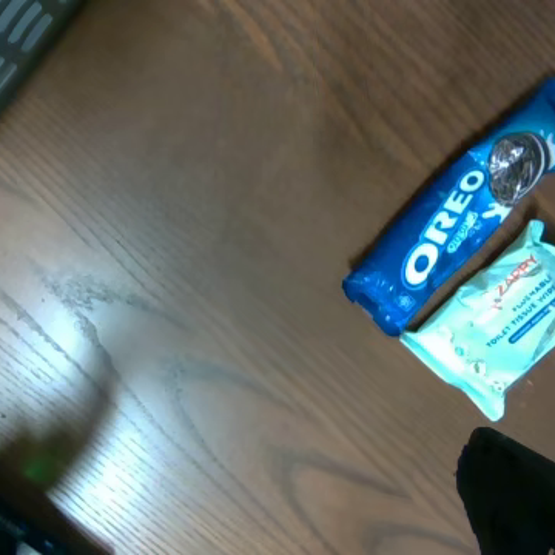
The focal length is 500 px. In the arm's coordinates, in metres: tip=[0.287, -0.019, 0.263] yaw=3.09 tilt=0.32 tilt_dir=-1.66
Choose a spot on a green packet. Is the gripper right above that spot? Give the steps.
Green packet: pixel (534, 298)
Spot straight below the gripper: (212, 273)
Offset right in the picture ≈ 0.209 m
Offset up in the picture ≈ -0.008 m
Picture right, in the arm's axes = (cos(yaw), sin(yaw)) = (cos(3.09), sin(3.09)) = (-0.999, 0.052)
Picture up, in the arm's axes = (-sin(yaw), cos(yaw)) = (-0.052, -0.999)
Move = offset right × picture right + offset up × picture up = 0.209 × (-0.999, 0.052) + (-0.008) × (-0.052, -0.999) = (-0.208, 0.019) m
Target = tip + move = (0.287, -0.019) + (-0.208, 0.019) = (0.079, 0.000) m
Distance to move = √((-0.208)² + 0.019²) = 0.209 m
Lined up (within 0.02 m)? 0.209 ≥ 0.02, so no
